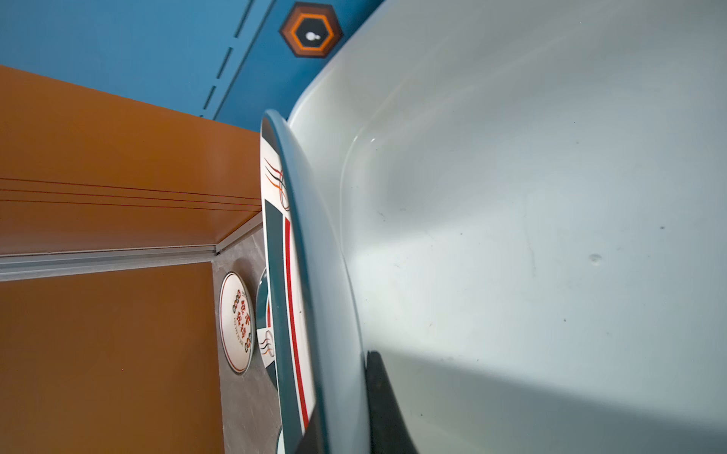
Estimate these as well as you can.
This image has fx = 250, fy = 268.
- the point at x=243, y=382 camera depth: 22.1 inches
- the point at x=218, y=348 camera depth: 27.6 inches
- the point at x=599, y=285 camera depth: 6.0 inches
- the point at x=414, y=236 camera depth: 9.5 inches
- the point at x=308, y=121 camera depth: 9.5 inches
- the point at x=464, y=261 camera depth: 8.2 inches
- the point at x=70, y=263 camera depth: 23.0 inches
